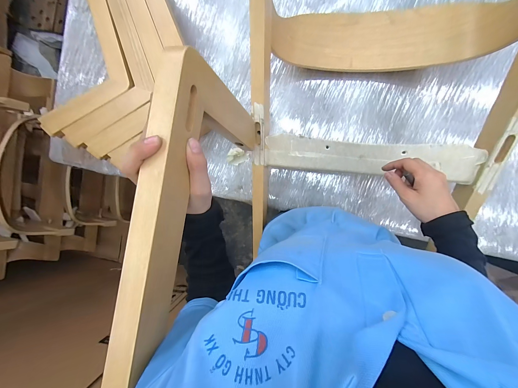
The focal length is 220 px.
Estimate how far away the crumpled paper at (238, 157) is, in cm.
62.9
